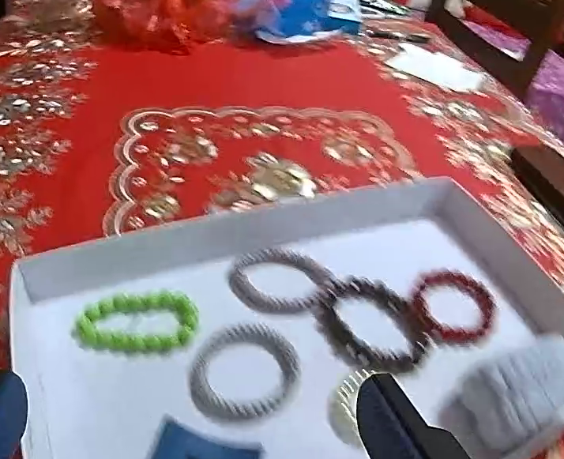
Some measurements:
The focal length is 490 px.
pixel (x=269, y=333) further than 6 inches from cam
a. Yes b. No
a. Yes

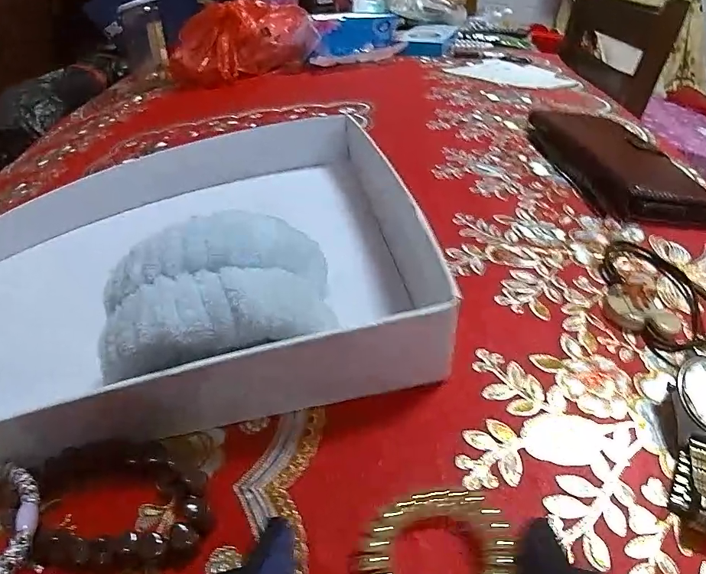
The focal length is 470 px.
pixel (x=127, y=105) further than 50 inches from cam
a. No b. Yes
a. No

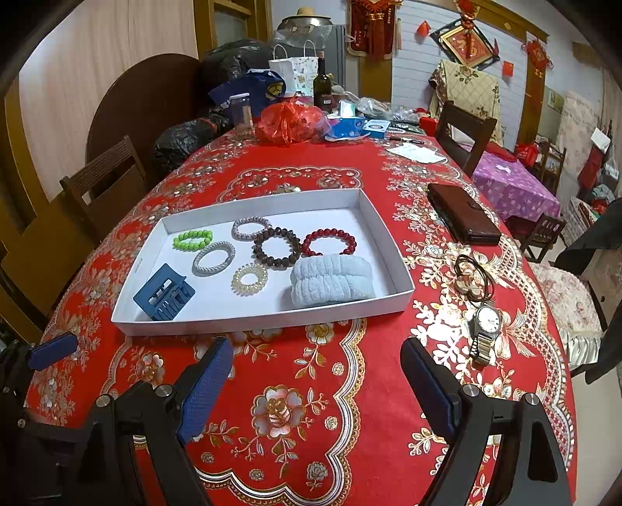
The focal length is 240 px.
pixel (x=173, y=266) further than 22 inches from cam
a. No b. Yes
a. No

